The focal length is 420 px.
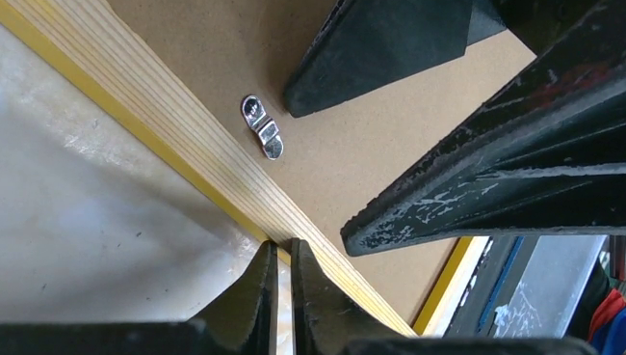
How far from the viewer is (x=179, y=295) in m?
0.140

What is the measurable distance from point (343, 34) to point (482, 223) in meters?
0.065

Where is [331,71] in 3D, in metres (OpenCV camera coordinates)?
(0.006, -0.033, 0.133)

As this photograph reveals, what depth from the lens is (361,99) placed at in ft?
0.582

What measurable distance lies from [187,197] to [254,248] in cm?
3.9

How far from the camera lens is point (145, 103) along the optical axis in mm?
100

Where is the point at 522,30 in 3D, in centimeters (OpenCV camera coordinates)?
(6.6, -4.6, 13.8)

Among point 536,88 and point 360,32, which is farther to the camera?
point 360,32

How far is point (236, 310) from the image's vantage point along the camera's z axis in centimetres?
8.3

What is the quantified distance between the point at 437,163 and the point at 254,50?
0.074 metres

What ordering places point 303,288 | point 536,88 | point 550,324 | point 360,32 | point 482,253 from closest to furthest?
1. point 536,88
2. point 303,288
3. point 360,32
4. point 482,253
5. point 550,324

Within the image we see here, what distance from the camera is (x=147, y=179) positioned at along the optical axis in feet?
0.398

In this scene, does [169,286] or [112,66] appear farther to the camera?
[169,286]

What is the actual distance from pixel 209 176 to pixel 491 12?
0.103m

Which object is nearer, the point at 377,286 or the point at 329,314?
the point at 329,314

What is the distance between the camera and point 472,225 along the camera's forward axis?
0.106 m

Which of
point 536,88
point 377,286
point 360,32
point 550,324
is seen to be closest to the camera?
point 536,88

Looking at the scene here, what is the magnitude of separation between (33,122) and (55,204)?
0.022 m

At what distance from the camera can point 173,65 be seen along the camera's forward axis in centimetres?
11.3

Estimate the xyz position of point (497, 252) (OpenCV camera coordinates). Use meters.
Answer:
(0.166, 0.068, 0.384)

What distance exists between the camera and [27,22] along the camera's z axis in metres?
0.084

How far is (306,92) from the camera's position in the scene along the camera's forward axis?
0.448 ft

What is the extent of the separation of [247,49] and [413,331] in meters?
0.192
